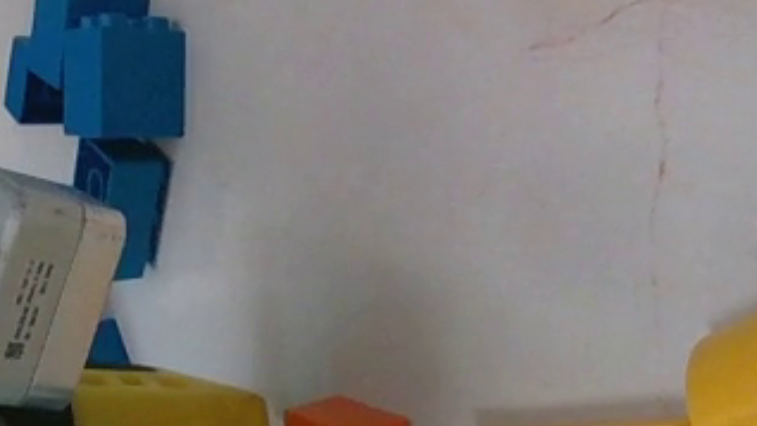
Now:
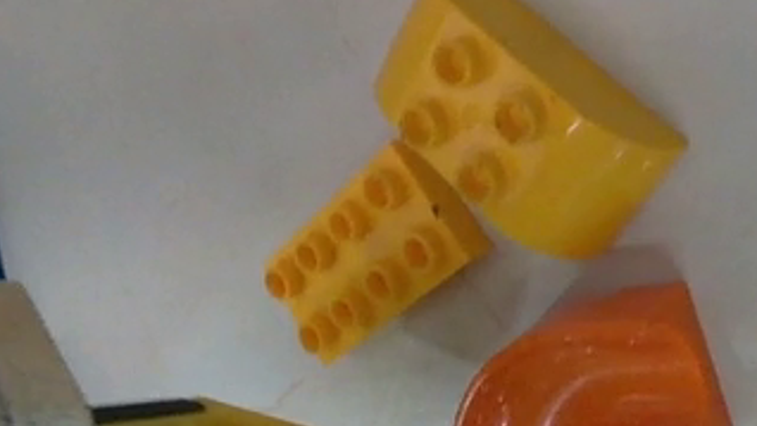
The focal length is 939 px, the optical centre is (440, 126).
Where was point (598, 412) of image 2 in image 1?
out of view
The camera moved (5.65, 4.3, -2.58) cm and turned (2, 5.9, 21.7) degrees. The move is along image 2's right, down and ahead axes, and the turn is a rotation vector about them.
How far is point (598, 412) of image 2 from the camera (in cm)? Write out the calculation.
Same point in image 1: out of view, so can't triangulate
Estimated depth ≈ 18.6 cm
